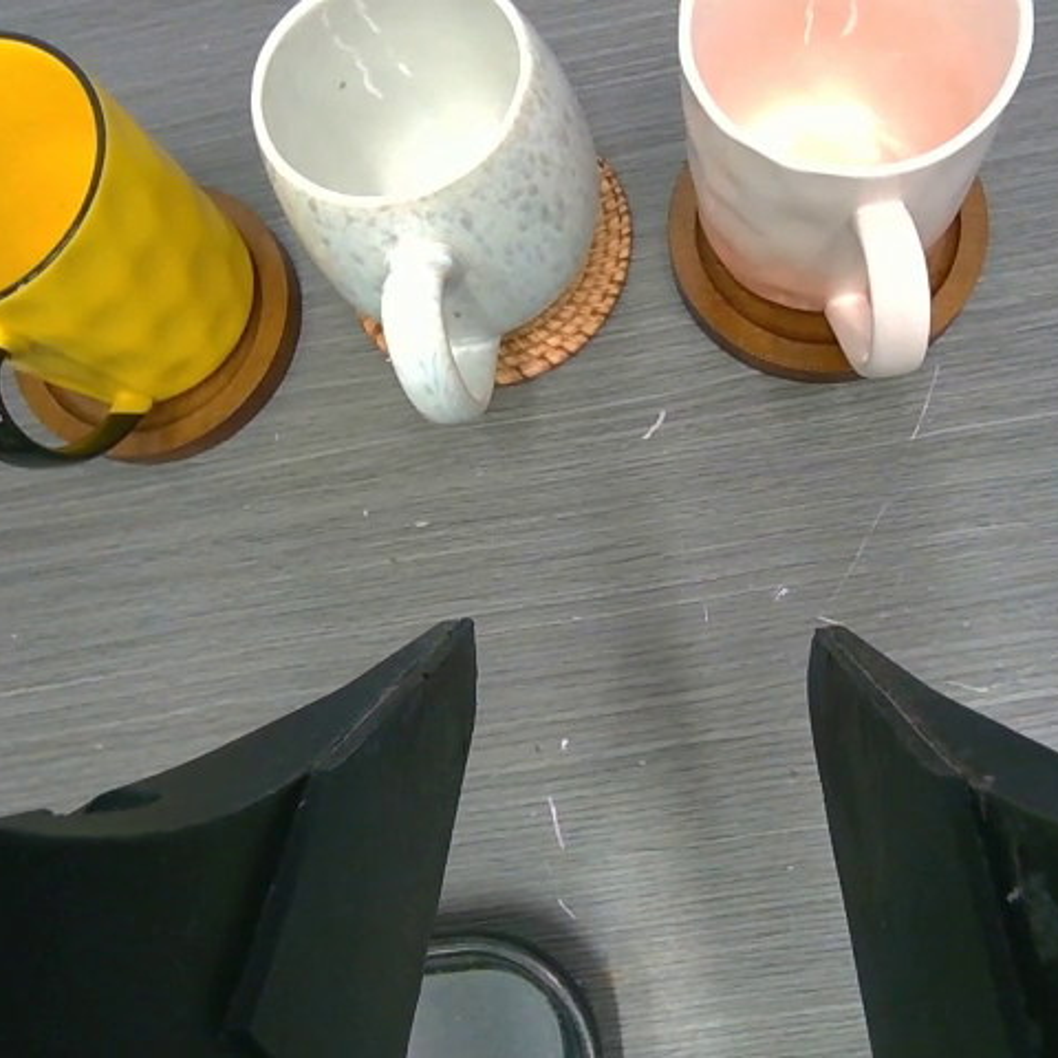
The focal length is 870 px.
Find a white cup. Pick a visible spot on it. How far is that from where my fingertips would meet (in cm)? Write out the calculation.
Where the fingertips would meet: at (638, 642), depth ≈ 14.9 cm
White cup: at (422, 155), depth ≈ 27.9 cm
Forward = object depth - fingertip depth = 27.9 - 14.9 = 13.0 cm
Right of the fingertips ≈ -7.2 cm
Down from the fingertips ≈ -14.2 cm
Total distance = sqrt(forward^2 + right^2 + down^2) = sqrt(13.0^2 + (-7.2)^2 + (-14.2)^2) = 20.6 cm
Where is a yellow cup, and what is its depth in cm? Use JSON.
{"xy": [80, 221], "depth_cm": 23.1}
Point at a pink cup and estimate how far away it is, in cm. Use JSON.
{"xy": [840, 111], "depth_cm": 25.9}
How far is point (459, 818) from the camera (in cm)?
28.1
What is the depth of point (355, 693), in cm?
10.9
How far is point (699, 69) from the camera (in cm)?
22.5
